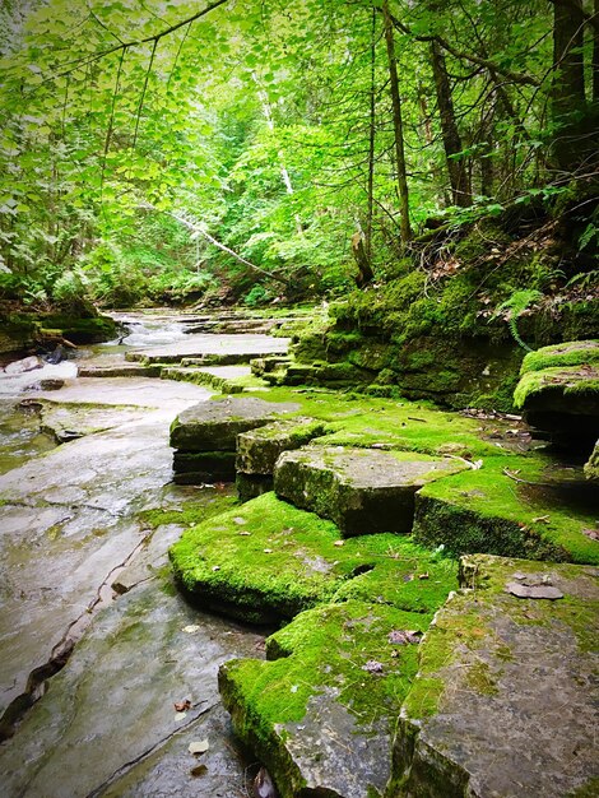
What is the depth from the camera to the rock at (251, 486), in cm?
343.9
